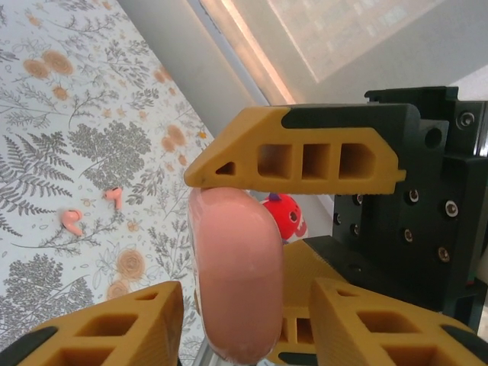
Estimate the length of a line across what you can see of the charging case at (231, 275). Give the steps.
Physical size ~ 2.4 cm
Edges: (196, 278), (283, 271)
Apparent size = sqrt((283 - 196)**2 + (278 - 271)**2) = 87 px
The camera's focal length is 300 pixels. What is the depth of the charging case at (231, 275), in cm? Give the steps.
Depth = focal length * physical size / apparent size = 300 * 2.4 / 87 = 8.3 cm
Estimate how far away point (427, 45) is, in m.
0.604
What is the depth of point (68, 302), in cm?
29.8
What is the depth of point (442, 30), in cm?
58.8
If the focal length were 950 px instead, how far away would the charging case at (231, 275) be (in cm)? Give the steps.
Depth = focal length * physical size / apparent size = 950 * 2.4 / 87 = 26.2 cm
